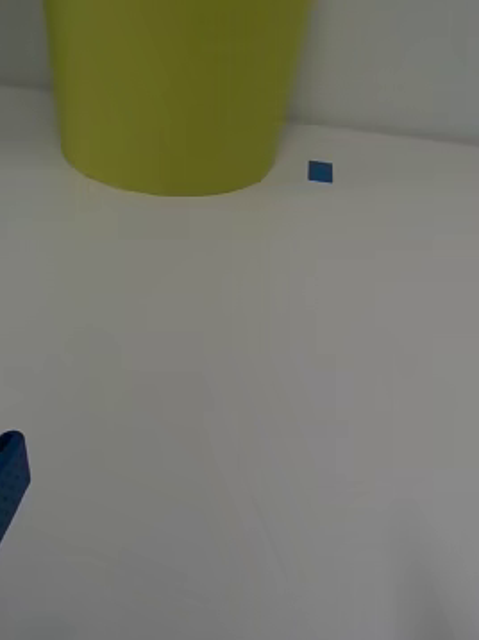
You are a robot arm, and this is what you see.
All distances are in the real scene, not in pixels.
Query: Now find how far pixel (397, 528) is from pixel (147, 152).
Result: Around 28.0cm
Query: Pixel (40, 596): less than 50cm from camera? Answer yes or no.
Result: Yes
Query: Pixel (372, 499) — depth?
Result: Around 27.2cm
